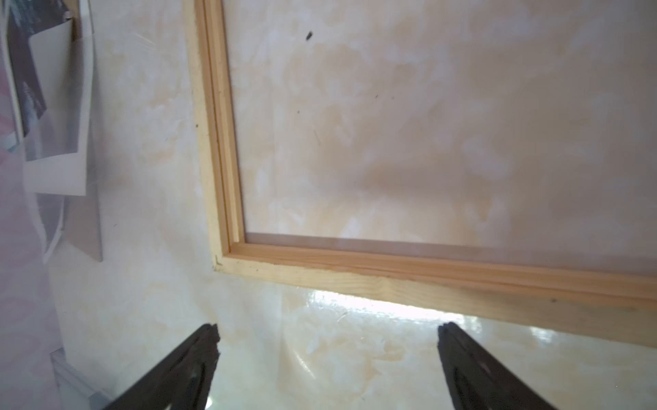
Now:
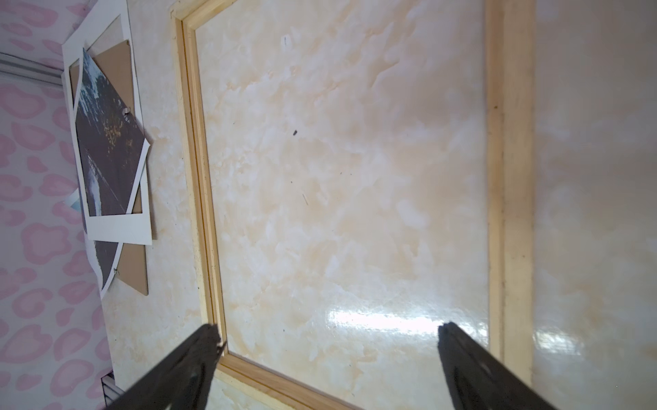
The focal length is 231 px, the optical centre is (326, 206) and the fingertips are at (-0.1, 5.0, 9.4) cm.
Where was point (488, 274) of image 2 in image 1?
[611, 251]
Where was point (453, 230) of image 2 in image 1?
[554, 184]
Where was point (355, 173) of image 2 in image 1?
[399, 96]
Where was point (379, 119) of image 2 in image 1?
[449, 8]
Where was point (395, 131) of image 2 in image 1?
[475, 26]
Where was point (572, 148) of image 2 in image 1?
out of view
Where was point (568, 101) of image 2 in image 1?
out of view
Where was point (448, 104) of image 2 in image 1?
out of view
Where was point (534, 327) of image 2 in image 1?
out of view
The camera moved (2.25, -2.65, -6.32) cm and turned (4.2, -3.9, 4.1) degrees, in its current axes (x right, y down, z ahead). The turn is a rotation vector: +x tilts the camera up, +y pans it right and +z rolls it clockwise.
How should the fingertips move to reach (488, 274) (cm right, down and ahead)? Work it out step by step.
Same point in image 1: (611, 251)
Lens distortion: small
Corrected for the turn = (611, 251) rotated by (-4.2, 3.9, -4.1) degrees = (663, 251)
Disparity in x = 663 - 488 = 175 px
Pixels from centre = 663 - 326 = 337 px
Depth = (focal length * move right - pixels from centre * move ahead) / disparity = (231 * 2.25 - 337 * (-6.32)) / 175 = (519.75 - (-2129.84)) / 175 = 2649.59 / 175 = 15.1 cm
Right of the camera ~ 10.7 cm
Down from the camera ~ 4.2 cm
Offset = (right, down, depth) - fingertips = (10.7, 4.2, 15.1) - (-0.1, 5.0, 9.4) = (10.8, -0.8, 5.7) cm
Between the fingers? no
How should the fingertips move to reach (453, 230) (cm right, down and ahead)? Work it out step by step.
Same point in image 1: (554, 184)
Lens distortion: small
Corrected for the turn = (554, 184) rotated by (-4.2, 3.9, -4.1) degrees = (584, 182)
Disparity in x = 584 - 453 = 131 px
Pixels from centre = 584 - 326 = 258 px
Depth = (focal length * move right - pixels from centre * move ahead) / disparity = (231 * 2.25 - 258 * (-6.32)) / 131 = (519.75 - (-1630.56)) / 131 = 2150.31 / 131 = 16.4 cm
Right of the camera = (x - centre x) * depth / focal length = (453 - 326) * 16.4 / 231 = 9.0 cm
Down from the camera = (y - centre y) * depth / focal length = (230 - 206) * 16.4 / 231 = 1.7 cm
Offset = (right, down, depth) - fingertips = (9.0, 1.7, 16.4) - (-0.1, 5.0, 9.4) = (9.1, -3.3, 7.0) cm
Between the fingers? no
